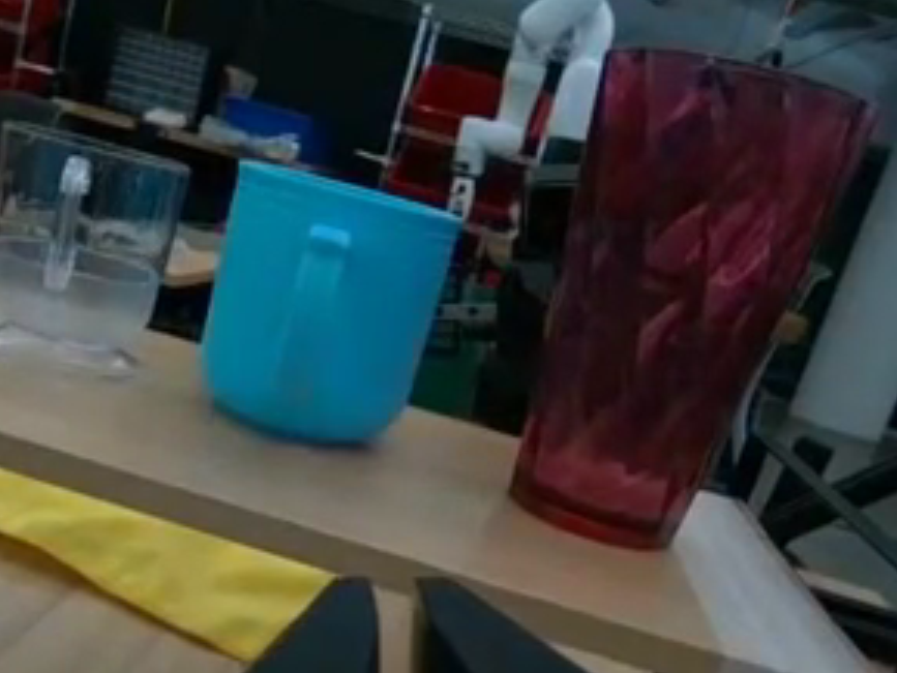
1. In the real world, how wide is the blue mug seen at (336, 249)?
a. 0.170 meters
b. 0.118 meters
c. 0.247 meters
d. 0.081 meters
d
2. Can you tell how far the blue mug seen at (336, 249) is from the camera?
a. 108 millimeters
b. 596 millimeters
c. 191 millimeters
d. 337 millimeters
d
